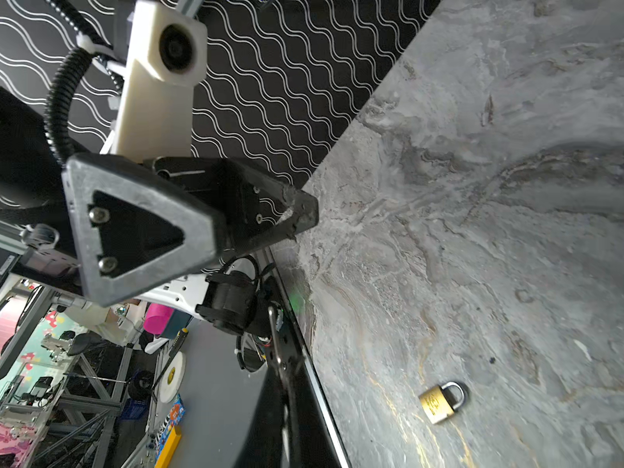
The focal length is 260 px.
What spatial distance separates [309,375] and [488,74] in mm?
491

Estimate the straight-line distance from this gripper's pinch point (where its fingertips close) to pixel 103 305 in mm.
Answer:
87

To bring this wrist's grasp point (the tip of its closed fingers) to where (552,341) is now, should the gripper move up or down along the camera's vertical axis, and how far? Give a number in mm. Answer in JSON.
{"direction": "down", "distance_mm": 36}

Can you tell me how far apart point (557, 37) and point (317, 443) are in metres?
0.504

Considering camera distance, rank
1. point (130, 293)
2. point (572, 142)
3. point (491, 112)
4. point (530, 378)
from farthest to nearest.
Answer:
point (491, 112)
point (572, 142)
point (530, 378)
point (130, 293)

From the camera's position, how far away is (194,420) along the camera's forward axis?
1.789ft

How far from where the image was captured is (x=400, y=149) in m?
0.469

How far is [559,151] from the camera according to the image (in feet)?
0.987

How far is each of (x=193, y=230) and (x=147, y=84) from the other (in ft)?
0.322

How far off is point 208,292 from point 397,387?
28.6 centimetres

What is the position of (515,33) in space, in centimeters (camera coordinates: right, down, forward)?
(29.0, -27.1, 40.4)

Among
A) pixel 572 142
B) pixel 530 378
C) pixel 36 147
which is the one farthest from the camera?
pixel 572 142

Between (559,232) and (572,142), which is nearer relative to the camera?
(559,232)

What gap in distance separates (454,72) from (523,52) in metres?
0.092

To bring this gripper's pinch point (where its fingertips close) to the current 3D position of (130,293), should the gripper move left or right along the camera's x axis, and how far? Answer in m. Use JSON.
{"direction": "left", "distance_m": 0.067}

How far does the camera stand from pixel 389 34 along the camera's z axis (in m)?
0.631

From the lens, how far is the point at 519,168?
32.1 centimetres

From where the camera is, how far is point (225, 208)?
177 mm

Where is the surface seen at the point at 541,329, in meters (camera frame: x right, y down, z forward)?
(0.197, 0.077, 0.251)

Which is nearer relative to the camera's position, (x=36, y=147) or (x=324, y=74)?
(x=36, y=147)

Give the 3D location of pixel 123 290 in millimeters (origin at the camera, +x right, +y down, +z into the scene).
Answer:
(-82, 23, 106)

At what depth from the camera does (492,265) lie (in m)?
0.298

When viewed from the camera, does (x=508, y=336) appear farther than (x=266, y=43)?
No

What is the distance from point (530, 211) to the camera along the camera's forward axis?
29.5cm

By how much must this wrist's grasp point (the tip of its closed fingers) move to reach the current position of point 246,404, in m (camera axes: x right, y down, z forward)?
(-0.107, 0.232, 0.363)

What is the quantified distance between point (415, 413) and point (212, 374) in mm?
454

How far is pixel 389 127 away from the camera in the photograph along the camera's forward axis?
516mm
